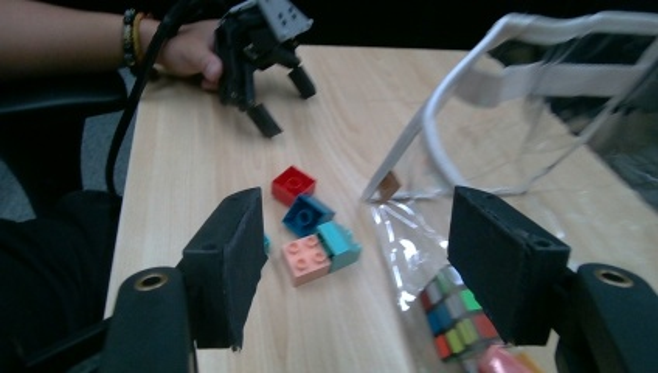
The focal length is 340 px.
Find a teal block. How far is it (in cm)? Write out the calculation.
Pixel: (342, 247)
Opposite edges: (333, 222), (347, 264)
Size in pixels = √((347 - 333)² + (264 - 222)²) = 44 px
Actual size ≈ 3.9 cm
Depth = focal length · actual size / size in pixels = 340 · 3.9 / 44 = 30.1 cm
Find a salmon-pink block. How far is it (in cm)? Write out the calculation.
Pixel: (308, 260)
Opposite edges: (299, 240), (313, 278)
Size in pixels = √((313 - 299)² + (278 - 240)²) = 40 px
Actual size ≈ 3.3 cm
Depth = focal length · actual size / size in pixels = 340 · 3.3 / 40 = 28.1 cm
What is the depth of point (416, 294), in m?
0.293
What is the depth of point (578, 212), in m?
0.397
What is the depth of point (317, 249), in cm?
28.3
